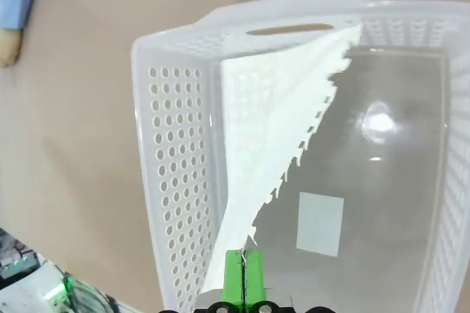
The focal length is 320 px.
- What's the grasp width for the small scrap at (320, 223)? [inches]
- about 1.4 in
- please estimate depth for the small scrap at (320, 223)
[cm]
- about 24.3 cm
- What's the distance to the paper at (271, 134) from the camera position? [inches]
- about 9.5 in
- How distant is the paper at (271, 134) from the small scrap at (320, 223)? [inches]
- about 3.1 in
